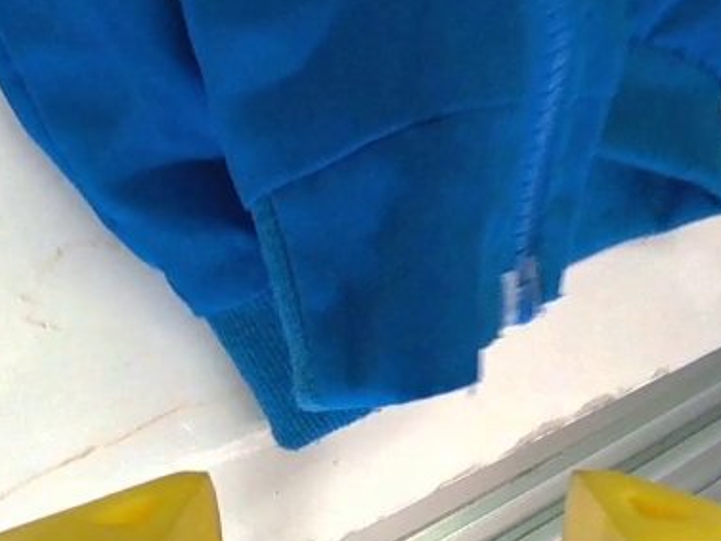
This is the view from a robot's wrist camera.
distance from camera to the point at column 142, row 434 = 19.9 cm
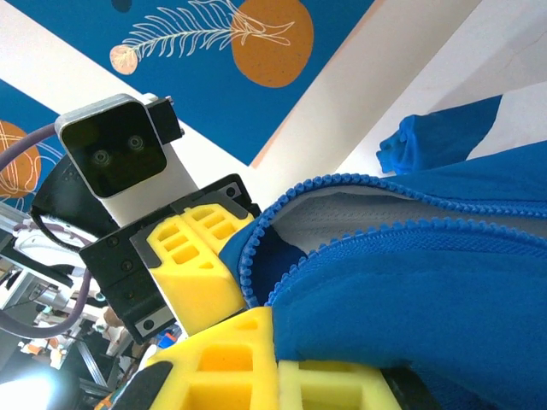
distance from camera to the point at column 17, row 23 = 56.1 cm
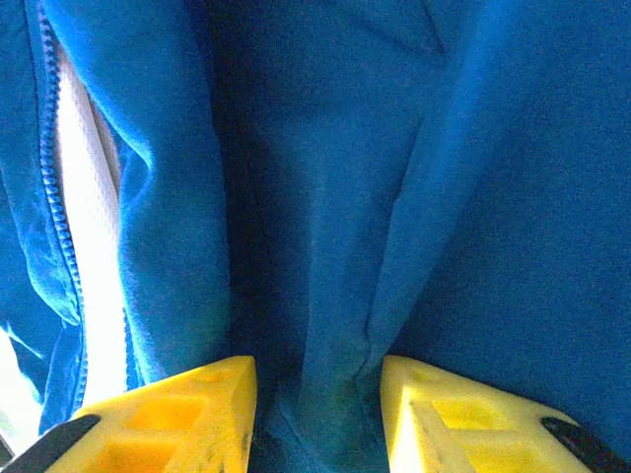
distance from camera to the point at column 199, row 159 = 7.7 cm
